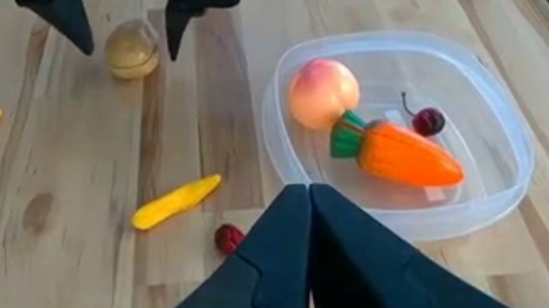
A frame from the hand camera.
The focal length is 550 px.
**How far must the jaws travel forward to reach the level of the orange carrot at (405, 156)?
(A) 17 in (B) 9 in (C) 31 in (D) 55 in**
(B)

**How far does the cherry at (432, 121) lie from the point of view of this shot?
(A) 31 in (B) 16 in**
(B)

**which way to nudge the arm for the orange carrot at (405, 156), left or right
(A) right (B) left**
(A)

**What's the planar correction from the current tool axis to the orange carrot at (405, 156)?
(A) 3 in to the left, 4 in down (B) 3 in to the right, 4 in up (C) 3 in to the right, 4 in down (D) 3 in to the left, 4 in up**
(C)

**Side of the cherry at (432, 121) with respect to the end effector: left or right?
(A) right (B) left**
(A)

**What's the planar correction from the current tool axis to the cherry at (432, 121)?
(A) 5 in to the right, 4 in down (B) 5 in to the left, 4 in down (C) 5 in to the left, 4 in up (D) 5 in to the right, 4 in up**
(A)

